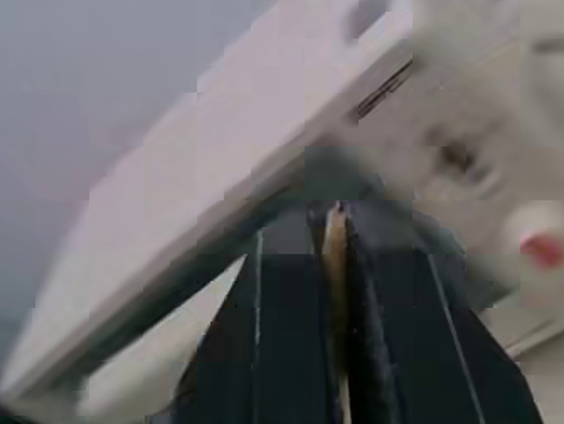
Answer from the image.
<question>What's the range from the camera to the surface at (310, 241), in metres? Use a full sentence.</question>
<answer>Along the camera's viewing axis, the surface at (310, 241) is 0.084 metres out.</answer>
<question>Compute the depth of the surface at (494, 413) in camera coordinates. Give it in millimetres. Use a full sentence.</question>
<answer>In camera coordinates, the surface at (494, 413) has a depth of 62 millimetres.</answer>
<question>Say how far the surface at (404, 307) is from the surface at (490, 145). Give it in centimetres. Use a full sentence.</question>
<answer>The segment joining the surface at (404, 307) and the surface at (490, 145) has a length of 21.9 centimetres.</answer>
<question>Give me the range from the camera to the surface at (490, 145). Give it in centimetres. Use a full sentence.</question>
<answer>The camera is separated from the surface at (490, 145) by 27.4 centimetres.</answer>
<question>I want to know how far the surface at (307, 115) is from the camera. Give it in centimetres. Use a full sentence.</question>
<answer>Along the camera's viewing axis, the surface at (307, 115) is 27.3 centimetres out.</answer>
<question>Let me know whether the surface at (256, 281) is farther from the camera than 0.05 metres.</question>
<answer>yes</answer>
